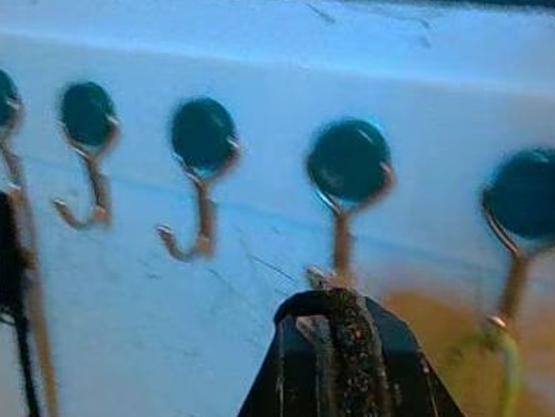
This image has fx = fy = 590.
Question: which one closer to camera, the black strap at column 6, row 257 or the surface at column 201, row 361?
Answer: the surface at column 201, row 361

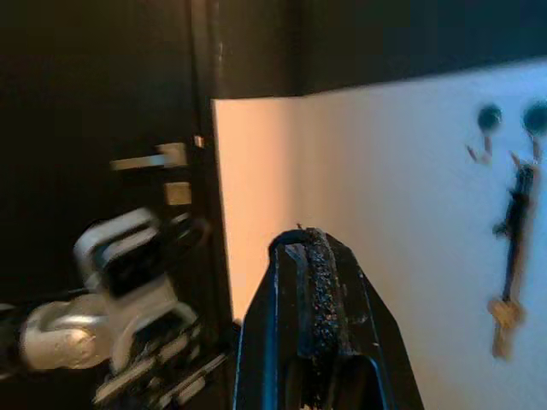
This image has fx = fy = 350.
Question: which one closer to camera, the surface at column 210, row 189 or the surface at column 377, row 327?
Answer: the surface at column 377, row 327

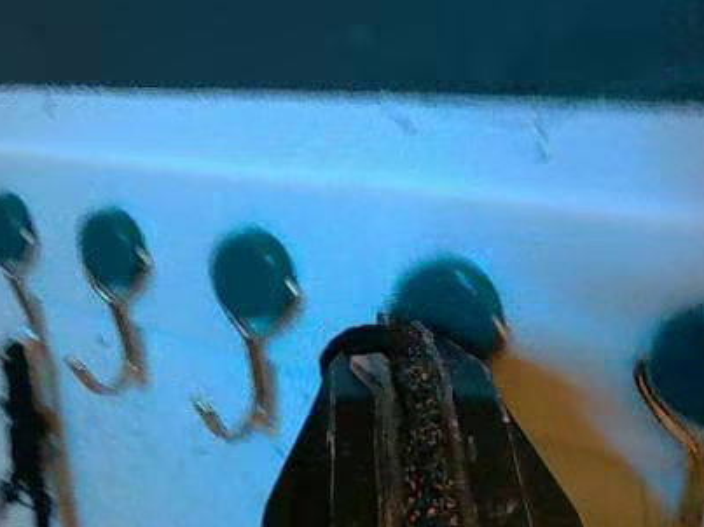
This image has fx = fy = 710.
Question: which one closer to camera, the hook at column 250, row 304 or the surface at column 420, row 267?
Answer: the surface at column 420, row 267

